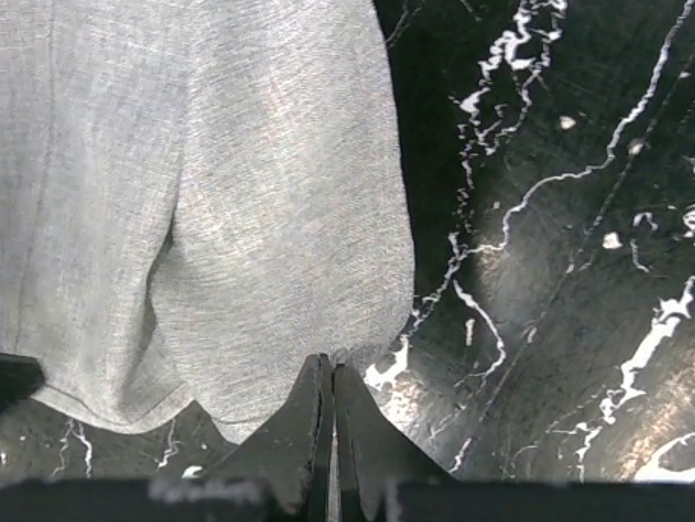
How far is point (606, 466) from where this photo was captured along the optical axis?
0.794 feet

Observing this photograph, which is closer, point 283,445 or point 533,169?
point 283,445

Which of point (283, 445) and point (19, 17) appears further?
point (19, 17)

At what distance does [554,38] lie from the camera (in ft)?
0.75

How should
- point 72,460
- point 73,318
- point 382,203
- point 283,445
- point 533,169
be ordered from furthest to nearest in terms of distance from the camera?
point 72,460
point 73,318
point 533,169
point 382,203
point 283,445

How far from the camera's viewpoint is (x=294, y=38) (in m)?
0.21

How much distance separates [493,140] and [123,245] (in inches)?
5.90

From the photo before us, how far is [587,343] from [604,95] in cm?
9.5

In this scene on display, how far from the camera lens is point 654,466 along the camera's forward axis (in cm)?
23.9

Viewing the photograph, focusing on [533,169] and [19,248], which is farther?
[19,248]

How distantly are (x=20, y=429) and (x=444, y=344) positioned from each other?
0.21m

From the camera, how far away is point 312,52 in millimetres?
211

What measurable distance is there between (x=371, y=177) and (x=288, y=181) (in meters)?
0.03

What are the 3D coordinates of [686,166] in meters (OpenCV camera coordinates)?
(0.127, -0.035, 0.225)

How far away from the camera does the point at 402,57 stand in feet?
0.78

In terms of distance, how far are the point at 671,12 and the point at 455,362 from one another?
0.15 m

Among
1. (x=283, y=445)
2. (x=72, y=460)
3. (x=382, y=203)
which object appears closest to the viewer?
(x=283, y=445)

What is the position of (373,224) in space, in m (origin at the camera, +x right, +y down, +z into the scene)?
(0.009, -0.013, 0.211)

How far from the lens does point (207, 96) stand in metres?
0.21

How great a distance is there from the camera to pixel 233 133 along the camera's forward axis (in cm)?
21.6

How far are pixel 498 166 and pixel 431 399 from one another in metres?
0.10

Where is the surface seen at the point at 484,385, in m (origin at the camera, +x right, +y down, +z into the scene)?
(0.057, 0.052, 0.246)

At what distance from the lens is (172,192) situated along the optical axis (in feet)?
0.73
